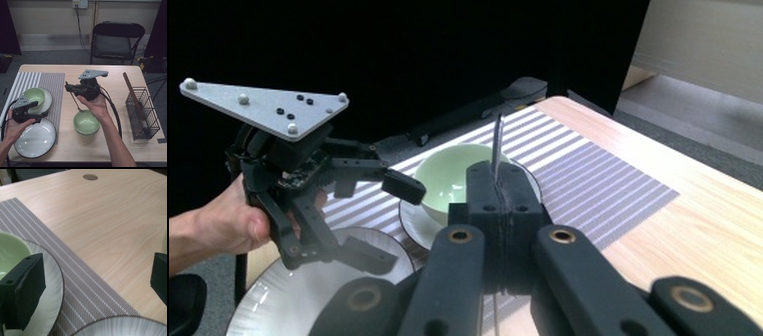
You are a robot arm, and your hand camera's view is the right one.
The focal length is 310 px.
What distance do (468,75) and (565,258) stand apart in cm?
160.5

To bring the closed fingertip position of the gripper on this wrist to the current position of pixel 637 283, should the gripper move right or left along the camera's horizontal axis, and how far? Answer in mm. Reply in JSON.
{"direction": "right", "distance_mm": 169}

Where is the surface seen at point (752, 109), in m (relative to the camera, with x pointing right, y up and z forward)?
(1.497, 0.298, 1.576)

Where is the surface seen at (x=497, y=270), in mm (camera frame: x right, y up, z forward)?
(9, -28, 81)

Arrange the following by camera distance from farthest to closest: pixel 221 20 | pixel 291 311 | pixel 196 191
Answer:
pixel 196 191
pixel 221 20
pixel 291 311

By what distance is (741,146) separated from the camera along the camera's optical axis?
1.392m

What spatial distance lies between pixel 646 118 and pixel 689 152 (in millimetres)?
327

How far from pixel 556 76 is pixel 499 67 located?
311 millimetres

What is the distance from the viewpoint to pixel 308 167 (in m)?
0.237

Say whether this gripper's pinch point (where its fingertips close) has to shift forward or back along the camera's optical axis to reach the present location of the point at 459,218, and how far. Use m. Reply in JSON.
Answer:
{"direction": "back", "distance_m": 0.023}

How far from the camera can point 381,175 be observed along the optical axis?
275 millimetres

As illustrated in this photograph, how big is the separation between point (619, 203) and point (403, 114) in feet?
4.146

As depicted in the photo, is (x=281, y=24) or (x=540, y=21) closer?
(x=281, y=24)

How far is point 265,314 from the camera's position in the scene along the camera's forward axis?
0.306 metres

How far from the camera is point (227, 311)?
105.4cm

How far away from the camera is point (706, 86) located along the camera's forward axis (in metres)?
1.361

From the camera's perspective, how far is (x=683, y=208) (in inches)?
14.88

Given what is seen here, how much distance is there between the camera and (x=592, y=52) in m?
1.389

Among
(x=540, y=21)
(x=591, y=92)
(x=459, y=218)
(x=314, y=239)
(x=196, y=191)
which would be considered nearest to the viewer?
(x=459, y=218)

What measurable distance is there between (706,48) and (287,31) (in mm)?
1671

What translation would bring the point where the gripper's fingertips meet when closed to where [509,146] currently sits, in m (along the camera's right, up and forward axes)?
(0.067, 0.041, 0.401)

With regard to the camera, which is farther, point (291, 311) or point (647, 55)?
point (647, 55)

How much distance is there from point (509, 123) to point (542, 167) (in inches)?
5.32

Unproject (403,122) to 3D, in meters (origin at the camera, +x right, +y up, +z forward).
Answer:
(-0.311, 0.225, 1.540)

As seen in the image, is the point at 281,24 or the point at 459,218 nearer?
the point at 459,218

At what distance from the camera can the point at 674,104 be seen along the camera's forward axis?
5.616 feet

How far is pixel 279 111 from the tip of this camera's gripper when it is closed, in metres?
0.164
